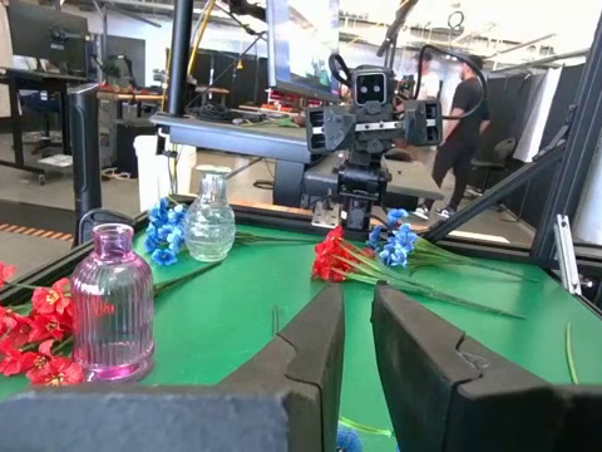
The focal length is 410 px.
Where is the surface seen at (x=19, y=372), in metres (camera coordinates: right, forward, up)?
(-0.228, 0.338, -0.119)

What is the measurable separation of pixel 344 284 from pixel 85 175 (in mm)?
2202

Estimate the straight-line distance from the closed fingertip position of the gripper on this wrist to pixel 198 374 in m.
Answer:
0.299

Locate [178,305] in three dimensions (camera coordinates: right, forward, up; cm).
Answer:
(-13.9, 47.2, -9.1)

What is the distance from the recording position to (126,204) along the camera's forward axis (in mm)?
3461

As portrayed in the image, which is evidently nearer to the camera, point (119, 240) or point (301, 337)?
point (301, 337)

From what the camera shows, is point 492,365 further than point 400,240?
No

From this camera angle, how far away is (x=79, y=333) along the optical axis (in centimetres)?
32.4

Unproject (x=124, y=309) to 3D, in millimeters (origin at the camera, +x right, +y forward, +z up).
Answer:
(-138, 326, -66)

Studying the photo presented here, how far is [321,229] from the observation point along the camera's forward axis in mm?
765

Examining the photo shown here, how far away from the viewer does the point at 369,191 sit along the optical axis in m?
0.731

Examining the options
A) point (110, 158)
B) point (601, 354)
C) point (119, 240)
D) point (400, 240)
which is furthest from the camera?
point (110, 158)

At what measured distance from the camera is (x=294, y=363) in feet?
0.209

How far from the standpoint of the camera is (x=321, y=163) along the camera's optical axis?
3.655 ft

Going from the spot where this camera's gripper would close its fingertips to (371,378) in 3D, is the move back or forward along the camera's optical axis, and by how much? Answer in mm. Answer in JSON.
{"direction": "forward", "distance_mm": 271}

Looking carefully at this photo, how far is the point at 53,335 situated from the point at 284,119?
1.088 m

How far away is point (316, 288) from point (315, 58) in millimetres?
938

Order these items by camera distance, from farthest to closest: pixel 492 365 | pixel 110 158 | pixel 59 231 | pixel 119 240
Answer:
1. pixel 110 158
2. pixel 59 231
3. pixel 119 240
4. pixel 492 365

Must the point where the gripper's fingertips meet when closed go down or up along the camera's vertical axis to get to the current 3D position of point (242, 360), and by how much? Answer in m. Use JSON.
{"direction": "down", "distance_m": 0.108}

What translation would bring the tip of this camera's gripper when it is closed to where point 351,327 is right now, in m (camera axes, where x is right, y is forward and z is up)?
(0.042, 0.354, -0.096)

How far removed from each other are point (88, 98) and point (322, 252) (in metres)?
2.158

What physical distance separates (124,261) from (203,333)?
5.31 inches

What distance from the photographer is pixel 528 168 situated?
2.300ft

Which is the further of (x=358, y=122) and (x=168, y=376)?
(x=358, y=122)

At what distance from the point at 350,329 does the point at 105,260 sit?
26.3 centimetres

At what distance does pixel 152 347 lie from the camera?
0.362 meters

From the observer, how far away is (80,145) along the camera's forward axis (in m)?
2.285
